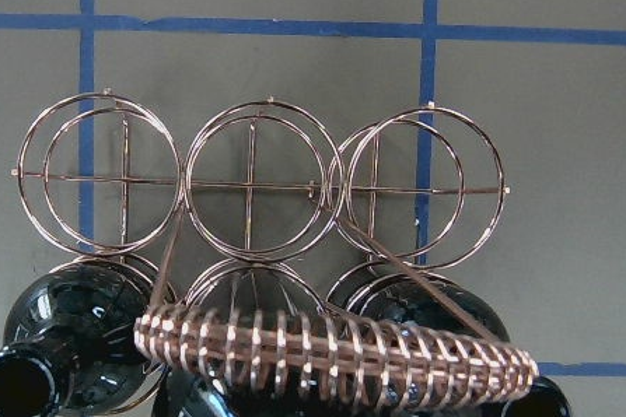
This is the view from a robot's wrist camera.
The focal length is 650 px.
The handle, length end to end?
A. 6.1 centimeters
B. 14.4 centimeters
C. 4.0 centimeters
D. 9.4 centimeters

D

